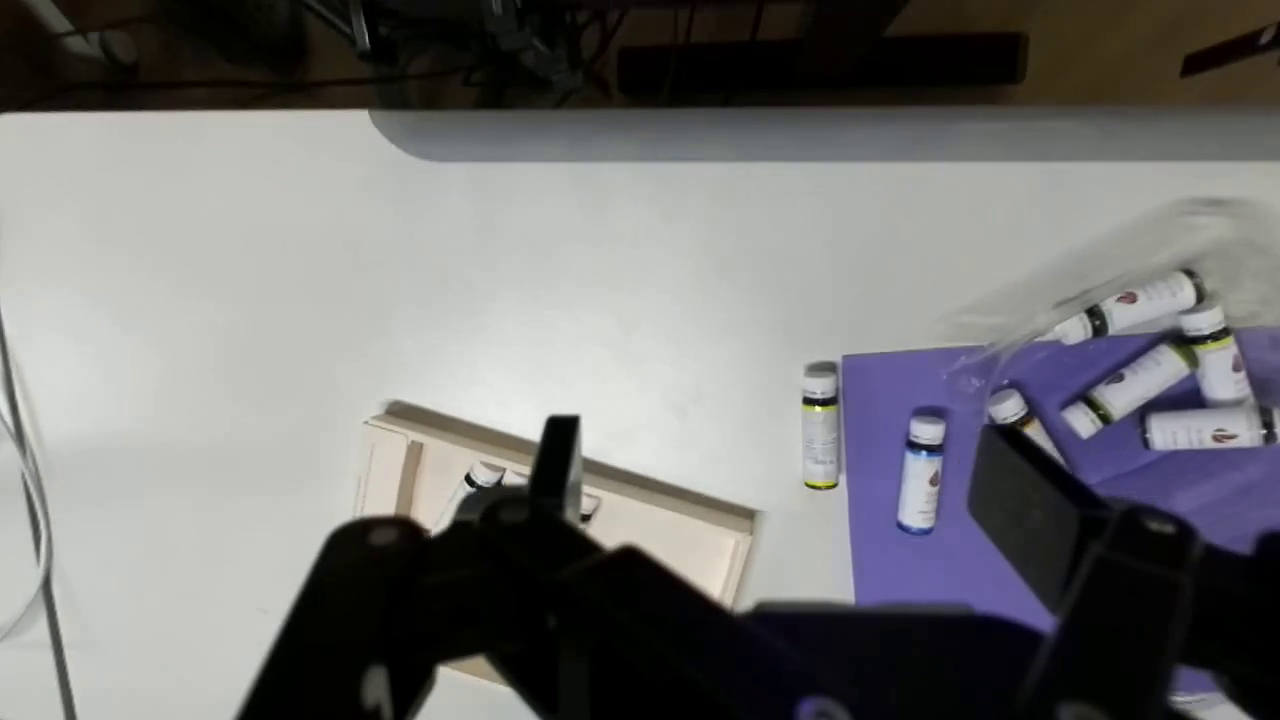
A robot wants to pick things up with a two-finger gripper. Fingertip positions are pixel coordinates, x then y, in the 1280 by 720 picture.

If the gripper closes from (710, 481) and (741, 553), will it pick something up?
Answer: No

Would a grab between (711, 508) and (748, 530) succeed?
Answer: No

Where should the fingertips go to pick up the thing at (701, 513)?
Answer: [[671, 525], [706, 489]]

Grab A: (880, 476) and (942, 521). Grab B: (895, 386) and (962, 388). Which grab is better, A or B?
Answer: A

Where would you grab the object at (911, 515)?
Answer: [[885, 467], [950, 473]]

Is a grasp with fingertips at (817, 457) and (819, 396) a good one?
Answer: No

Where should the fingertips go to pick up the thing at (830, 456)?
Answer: [[786, 427], [851, 426]]

